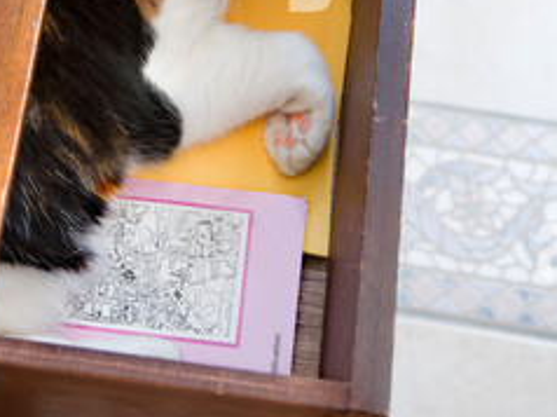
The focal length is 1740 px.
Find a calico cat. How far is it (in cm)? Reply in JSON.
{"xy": [153, 10], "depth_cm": 112.6}
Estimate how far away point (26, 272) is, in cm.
106.9
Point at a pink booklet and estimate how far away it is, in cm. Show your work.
Pixel: (195, 277)
Edge pixels: (73, 296), (300, 265)
Size in pixels = sqrt((300 - 73)**2 + (296 - 265)**2) = 229 px
Actual size ~ 14.8 cm
Depth = focal length * actual size / size in pixels = 1740 * 14.8 / 229 = 112.5 cm
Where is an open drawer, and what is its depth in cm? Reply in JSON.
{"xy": [373, 137], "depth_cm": 97.9}
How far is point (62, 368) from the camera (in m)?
0.909
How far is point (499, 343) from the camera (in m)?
1.364
